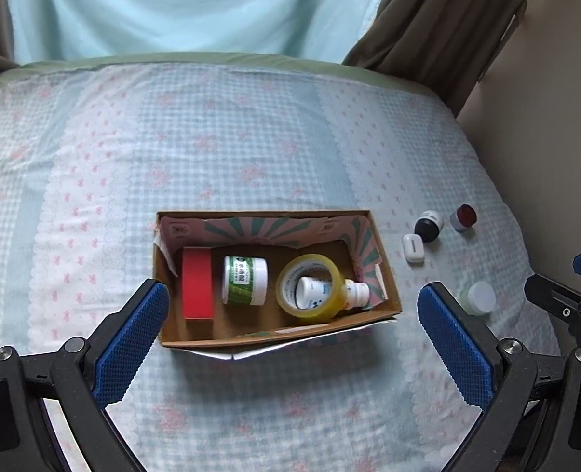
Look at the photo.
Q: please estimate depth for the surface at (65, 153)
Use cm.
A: 45.0 cm
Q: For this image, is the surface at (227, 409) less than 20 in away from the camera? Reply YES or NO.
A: YES
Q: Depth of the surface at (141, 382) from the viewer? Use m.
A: 0.343 m
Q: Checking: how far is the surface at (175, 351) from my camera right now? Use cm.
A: 37.8 cm
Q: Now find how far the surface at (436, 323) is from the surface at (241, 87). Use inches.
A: 26.7 in
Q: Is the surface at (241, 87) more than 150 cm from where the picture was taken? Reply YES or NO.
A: NO
